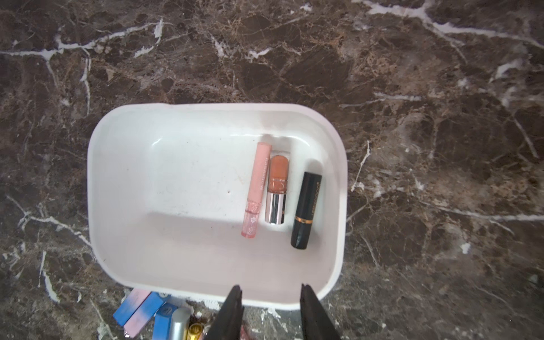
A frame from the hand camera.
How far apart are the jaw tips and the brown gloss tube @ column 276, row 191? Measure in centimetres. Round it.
around 11 centimetres
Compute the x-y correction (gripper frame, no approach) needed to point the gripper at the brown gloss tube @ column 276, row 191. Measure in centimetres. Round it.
1 centimetre to the right, then 2 centimetres down
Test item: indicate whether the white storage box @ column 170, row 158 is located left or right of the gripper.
left
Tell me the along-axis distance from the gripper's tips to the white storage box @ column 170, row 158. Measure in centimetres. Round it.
around 16 centimetres
